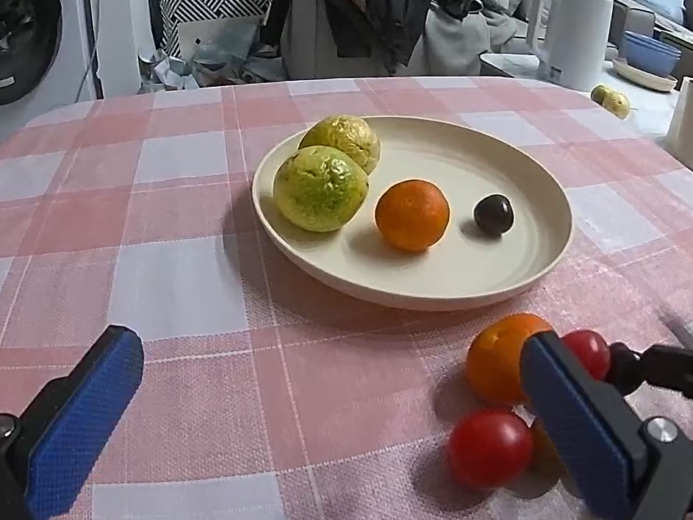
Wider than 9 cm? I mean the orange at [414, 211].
No.
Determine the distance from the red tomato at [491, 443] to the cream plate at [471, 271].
11.9 cm.
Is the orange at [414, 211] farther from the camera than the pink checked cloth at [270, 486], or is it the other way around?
The orange.
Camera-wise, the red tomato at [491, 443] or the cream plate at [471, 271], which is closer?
The red tomato.
